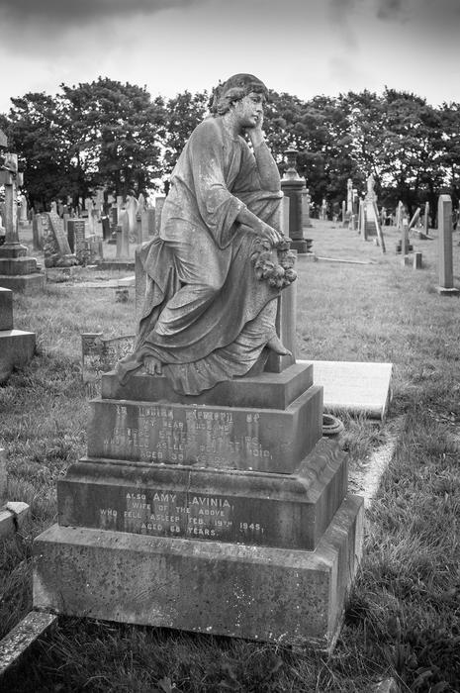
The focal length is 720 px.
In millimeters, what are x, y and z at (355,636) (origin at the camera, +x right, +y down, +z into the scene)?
(580, 1337, 3312)

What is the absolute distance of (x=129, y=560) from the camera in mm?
3475

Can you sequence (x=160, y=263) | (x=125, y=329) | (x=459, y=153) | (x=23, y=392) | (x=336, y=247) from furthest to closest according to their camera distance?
(x=459, y=153) → (x=336, y=247) → (x=125, y=329) → (x=23, y=392) → (x=160, y=263)

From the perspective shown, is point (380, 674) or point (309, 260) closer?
point (380, 674)

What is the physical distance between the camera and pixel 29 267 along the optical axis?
14617mm

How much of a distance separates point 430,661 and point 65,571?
1756mm

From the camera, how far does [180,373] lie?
3.61 metres

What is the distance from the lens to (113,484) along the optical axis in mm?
3582

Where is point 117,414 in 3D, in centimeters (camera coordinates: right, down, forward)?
(-57, 34, 364)

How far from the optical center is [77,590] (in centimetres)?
356

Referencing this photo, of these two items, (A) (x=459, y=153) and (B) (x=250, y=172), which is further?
(A) (x=459, y=153)

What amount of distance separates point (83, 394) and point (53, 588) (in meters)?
4.00

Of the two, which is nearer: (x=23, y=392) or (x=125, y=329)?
(x=23, y=392)

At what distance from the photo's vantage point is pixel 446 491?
197 inches

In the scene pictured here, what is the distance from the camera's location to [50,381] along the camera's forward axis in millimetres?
7898

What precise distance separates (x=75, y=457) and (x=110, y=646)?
2597 millimetres

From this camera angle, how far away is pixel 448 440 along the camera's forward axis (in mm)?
5965

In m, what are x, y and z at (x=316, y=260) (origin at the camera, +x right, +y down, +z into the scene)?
(2.50, -2.49, 20.83)

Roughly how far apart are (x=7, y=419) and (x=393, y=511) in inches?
148

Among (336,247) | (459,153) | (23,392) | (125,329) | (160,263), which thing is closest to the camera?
(160,263)

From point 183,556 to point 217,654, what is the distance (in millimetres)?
458

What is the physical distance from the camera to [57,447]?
5.84 metres

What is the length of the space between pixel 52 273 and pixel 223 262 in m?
14.2
